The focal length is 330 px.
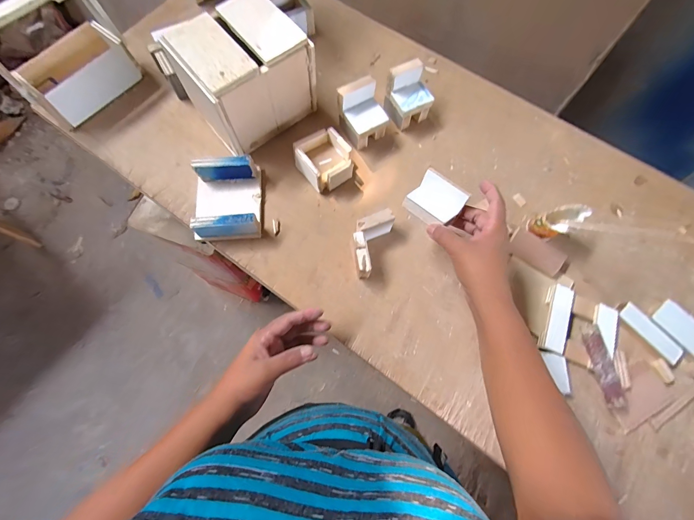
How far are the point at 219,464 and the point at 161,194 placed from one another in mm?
425

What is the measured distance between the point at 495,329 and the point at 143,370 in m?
1.228

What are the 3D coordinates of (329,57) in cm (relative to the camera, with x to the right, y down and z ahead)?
(-3.2, -37.5, 61.7)

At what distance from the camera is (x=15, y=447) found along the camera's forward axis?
1.042m

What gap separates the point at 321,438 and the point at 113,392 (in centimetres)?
112.8

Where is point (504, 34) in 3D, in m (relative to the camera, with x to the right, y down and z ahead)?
(0.336, -0.483, 0.711)

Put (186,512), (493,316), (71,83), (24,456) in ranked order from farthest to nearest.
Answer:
1. (24,456)
2. (71,83)
3. (493,316)
4. (186,512)

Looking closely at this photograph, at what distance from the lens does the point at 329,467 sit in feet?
0.859

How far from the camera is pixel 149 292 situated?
1250mm

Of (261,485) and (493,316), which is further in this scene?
(493,316)

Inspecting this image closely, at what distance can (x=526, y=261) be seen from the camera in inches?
19.12

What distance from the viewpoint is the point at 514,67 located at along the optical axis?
0.743 m

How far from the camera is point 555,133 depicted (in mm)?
556

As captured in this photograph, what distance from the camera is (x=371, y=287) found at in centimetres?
48.1

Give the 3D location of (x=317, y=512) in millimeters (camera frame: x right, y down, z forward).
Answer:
(-20, 171, 225)

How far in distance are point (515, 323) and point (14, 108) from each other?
210.5cm

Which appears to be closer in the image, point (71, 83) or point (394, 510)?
point (394, 510)

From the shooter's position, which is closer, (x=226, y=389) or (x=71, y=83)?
(x=226, y=389)

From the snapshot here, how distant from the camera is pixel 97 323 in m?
1.264

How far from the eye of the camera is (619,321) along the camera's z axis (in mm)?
455

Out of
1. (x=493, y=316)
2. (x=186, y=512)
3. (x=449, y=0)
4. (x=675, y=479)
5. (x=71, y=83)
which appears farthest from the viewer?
(x=449, y=0)

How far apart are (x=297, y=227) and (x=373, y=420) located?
11.38 inches

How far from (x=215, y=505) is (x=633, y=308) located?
1.776 feet
